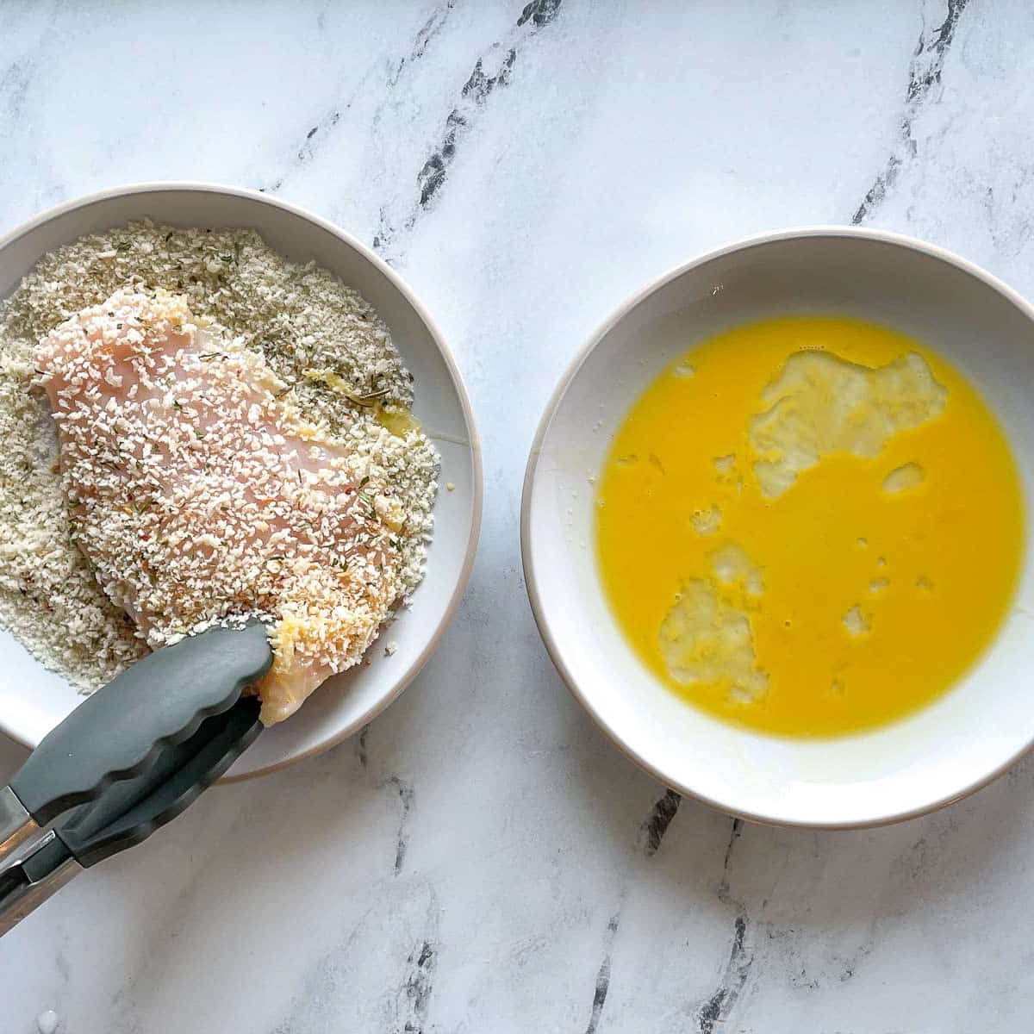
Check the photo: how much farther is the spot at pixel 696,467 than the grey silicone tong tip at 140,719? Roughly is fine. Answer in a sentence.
Behind the grey silicone tong tip at 140,719, at a greater camera distance, sits the spot at pixel 696,467, by 8 cm.
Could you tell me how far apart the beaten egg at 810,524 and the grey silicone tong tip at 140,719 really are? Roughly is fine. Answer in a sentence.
The straight-line distance between the beaten egg at 810,524 and the grey silicone tong tip at 140,719 is 24 cm.
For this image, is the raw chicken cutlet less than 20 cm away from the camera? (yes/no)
No
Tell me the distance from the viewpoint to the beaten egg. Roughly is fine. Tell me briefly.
The depth of the beaten egg is 56 cm.
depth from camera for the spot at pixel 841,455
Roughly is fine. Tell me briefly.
The spot at pixel 841,455 sits 56 cm from the camera.
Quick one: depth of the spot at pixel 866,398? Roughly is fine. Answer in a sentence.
The spot at pixel 866,398 lies at roughly 56 cm from the camera.
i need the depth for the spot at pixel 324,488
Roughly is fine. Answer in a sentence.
The distance from the camera to the spot at pixel 324,488 is 53 cm.
